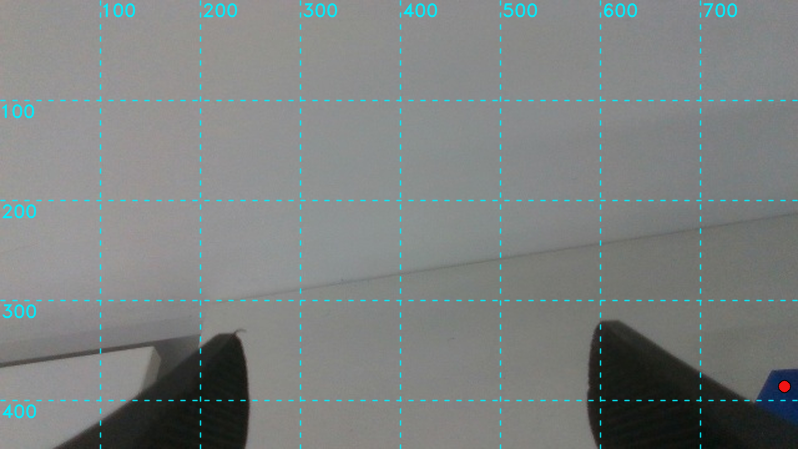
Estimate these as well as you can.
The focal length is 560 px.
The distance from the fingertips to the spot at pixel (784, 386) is 37.6 centimetres.
